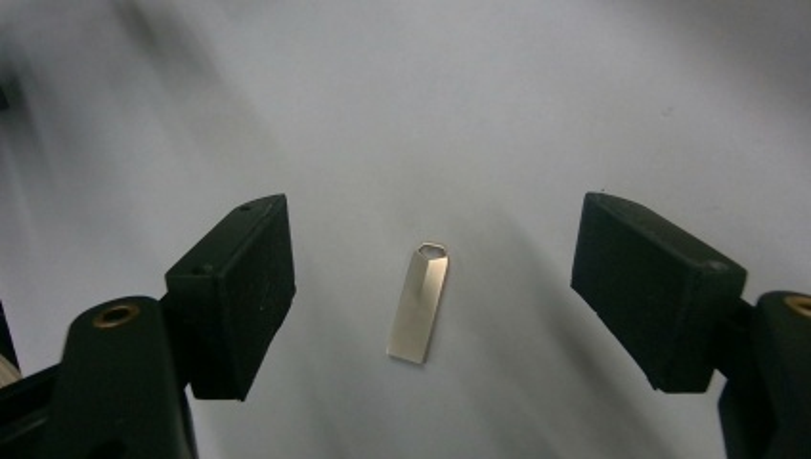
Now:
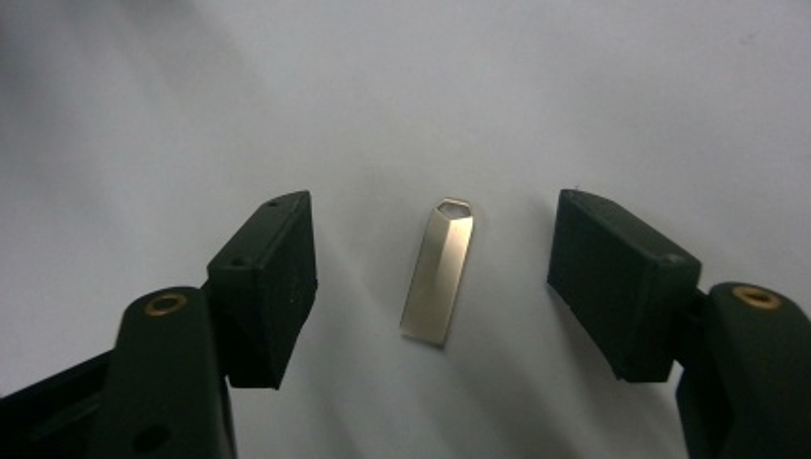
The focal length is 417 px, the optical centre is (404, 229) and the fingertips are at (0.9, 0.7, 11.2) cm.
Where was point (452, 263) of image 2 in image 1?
[430, 294]
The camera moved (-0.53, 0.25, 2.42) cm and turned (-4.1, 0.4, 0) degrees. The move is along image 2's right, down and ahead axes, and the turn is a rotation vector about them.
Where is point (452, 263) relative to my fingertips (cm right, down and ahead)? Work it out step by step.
Match in image 1: (430, 294)
Lens distortion: small
With the camera's turn undone = (430, 294) rotated by (4.1, -0.4, 0) degrees = (427, 264)
Parallax in x = 427 - 452 = -25 px
Pixels from centre = 427 - 404 = 23 px
Depth = (focal length * move right - pixels from centre * move ahead) / parallax = (417 * (-0.53) - 23 * 2.42) / (-25) = (-221.01 - 55.66) / (-25) = -276.67 / (-25) = 11.1 cm
Right of the camera = (x - centre x) * depth / focal length = (452 - 404) * 11.1 / 417 = 1.3 cm
Down from the camera = (y - centre y) * depth / focal length = (263 - 229) * 11.1 / 417 = 0.9 cm
From the fingertips = (right, down, depth) - fingertips = (1.3, 0.9, 11.1) - (0.9, 0.7, 11.2) = (0.4, 0.2, -0.1) cm
Is that point where the fingertips would close? yes
